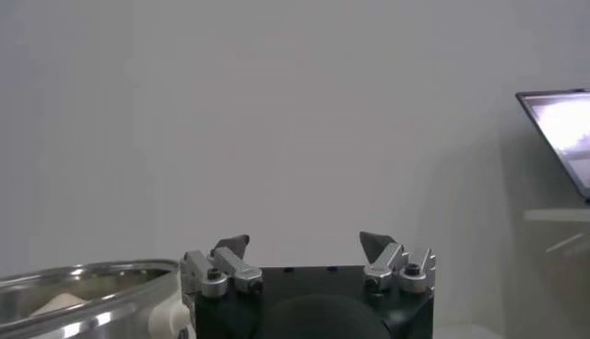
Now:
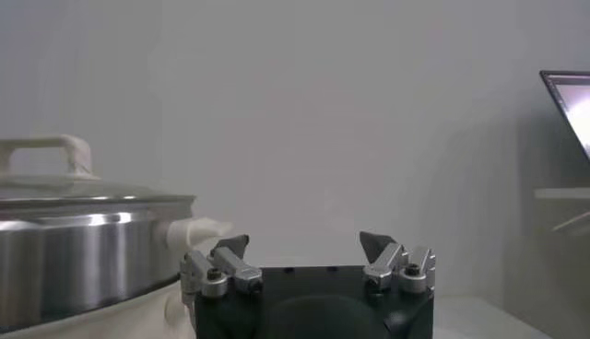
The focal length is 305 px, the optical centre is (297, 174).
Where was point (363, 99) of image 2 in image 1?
[347, 130]
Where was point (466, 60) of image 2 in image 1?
[444, 85]
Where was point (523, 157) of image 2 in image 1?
[508, 178]
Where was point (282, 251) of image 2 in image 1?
hidden
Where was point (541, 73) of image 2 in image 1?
[517, 95]
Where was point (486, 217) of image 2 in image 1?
[478, 240]
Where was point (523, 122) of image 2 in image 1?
[505, 142]
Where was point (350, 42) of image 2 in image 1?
[330, 74]
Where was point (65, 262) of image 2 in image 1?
out of view
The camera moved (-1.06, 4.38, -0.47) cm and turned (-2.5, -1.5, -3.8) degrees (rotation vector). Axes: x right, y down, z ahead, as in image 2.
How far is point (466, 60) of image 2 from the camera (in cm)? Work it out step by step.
In image 1: (444, 85)
Lens distortion: small
Corrected for the turn = (444, 85) rotated by (2.5, 1.5, 3.8) degrees = (462, 80)
Disparity in y = 80 - 60 = 20 px
Pixels from centre = 80 - 174 = -94 px
Depth = (focal length × move down - pixels from centre × move ahead) / disparity = (305 × 4.38 - (-94) × (-0.47)) / 20 = (1335.9 - 44.18) / 20 = 1291.72 / 20 = 64.6 cm
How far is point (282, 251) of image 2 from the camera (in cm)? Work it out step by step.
In image 1: hidden, so can't triangulate
Depth by eye ≈ 61.3 cm
